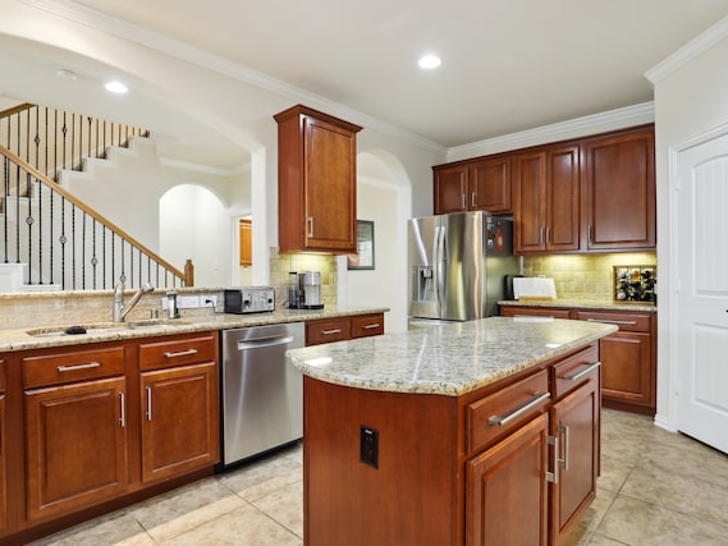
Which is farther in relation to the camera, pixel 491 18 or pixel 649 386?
pixel 649 386

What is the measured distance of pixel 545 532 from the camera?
155 cm

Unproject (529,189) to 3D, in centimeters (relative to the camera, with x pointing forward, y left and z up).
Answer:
(434, -166, 84)

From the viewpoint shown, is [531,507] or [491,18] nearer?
[531,507]

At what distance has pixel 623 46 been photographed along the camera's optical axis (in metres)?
2.95

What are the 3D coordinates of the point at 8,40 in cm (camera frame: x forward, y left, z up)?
(229, 191, 125)

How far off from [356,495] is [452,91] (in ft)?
11.0

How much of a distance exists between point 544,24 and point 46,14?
288 centimetres

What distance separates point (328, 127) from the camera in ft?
11.3

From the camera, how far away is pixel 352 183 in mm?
3640

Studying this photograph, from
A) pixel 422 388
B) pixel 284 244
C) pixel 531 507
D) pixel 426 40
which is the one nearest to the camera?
pixel 422 388

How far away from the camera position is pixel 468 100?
3834 mm

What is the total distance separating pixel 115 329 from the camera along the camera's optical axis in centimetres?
250

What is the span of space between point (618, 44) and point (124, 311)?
11.9ft

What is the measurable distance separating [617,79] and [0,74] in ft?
15.6

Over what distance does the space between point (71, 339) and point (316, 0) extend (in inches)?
86.0

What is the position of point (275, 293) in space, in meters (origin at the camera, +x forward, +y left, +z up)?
(3.47, 0.72, -0.17)

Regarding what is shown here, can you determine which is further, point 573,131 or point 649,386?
point 573,131

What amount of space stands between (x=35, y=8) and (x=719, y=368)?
461cm

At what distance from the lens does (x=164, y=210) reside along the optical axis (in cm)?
708

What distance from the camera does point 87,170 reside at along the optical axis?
16.1 ft

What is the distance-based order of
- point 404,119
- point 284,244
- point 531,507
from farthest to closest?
point 404,119 → point 284,244 → point 531,507

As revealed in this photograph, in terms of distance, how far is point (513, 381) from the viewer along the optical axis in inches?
53.4
